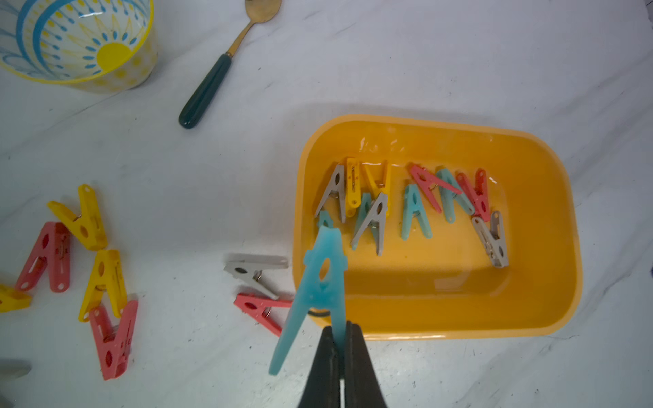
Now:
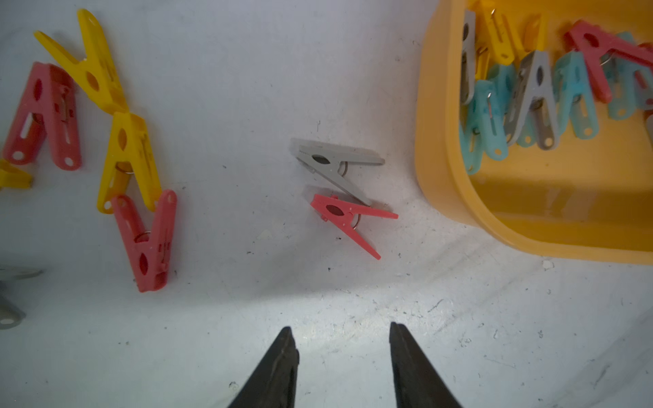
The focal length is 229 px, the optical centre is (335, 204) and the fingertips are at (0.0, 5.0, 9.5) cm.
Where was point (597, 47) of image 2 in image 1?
[425, 181]
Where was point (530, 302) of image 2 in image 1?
[404, 359]
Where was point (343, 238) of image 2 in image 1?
[259, 323]
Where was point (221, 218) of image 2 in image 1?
[170, 316]
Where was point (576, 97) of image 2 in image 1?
[415, 212]
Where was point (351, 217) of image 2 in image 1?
[263, 309]
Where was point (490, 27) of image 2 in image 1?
[349, 180]
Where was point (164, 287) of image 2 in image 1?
[123, 374]
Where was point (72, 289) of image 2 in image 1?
[51, 383]
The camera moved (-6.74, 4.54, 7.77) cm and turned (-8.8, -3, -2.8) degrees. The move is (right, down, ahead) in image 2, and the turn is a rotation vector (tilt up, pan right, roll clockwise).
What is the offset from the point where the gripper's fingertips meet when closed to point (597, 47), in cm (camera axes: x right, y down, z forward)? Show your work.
Match in image 1: (425, 181)
Lens distortion: small
With the camera's turn undone = (425, 181) rotated by (8.8, 3, 2.8) degrees = (444, 149)
Disparity in x = 444 − 597 = -153 px
Pixels from centre = 444 − 335 = 109 px
Depth = (focal length × move right − pixels from centre × move ahead) / disparity = (229 × (-6.74) − 109 × 7.77) / (-153) = (-1543.46 − 846.93) / (-153) = -2390.39 / (-153) = 15.6 cm
Right of the camera ≈ 17.9 cm
Down from the camera ≈ -10.1 cm
From the fingertips = (right, down, depth) − fingertips = (17.9, -10.1, 15.6) − (0.0, 5.0, 9.5) = (17.9, -15.1, 6.1) cm
Would closing now pinch that exact spot? no
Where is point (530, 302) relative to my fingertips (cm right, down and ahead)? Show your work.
Match in image 1: (404, 359)
Lens distortion: small
With the camera's turn undone = (404, 359) rotated by (8.8, 3, 2.8) degrees = (404, 317)
Disparity in x = 404 − 530 = -126 px
Pixels from centre = 404 − 335 = 69 px
Depth = (focal length × move right − pixels from centre × move ahead) / disparity = (229 × (-6.74) − 69 × 7.77) / (-126) = (-1543.46 − 536.13) / (-126) = -2079.59 / (-126) = 16.5 cm
Right of the camera ≈ 14.1 cm
Down from the camera ≈ 6.6 cm
From the fingertips = (right, down, depth) − fingertips = (14.1, 6.6, 16.5) − (0.0, 5.0, 9.5) = (14.1, 1.6, 7.0) cm
Would closing now pinch that exact spot? no
